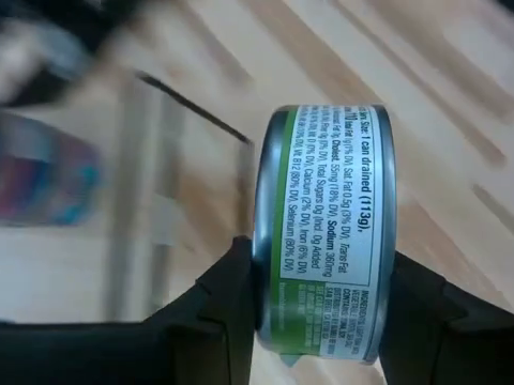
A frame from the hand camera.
> I'd like to know the width of the green-label tin. (Unit: cm) Just the number.
3.3
> What is the true length of the green-label tin, not its size in pixels? (Unit: cm) Just the number.
7.0
